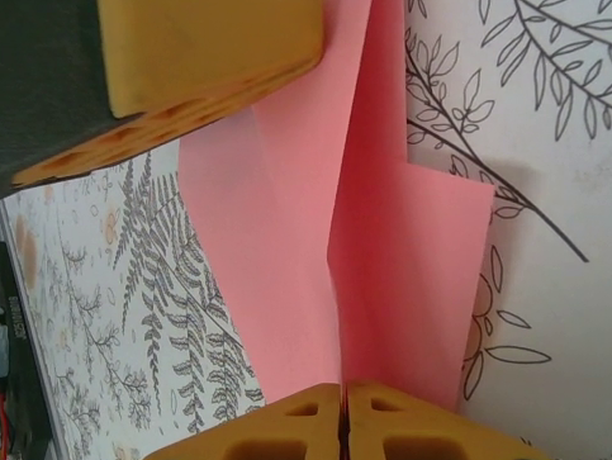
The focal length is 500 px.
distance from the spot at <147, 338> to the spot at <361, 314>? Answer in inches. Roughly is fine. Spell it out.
five inches

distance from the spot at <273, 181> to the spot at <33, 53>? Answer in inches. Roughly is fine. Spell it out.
two inches

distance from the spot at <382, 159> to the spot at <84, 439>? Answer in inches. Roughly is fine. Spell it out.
nine inches

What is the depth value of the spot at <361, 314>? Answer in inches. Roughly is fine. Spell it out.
four inches

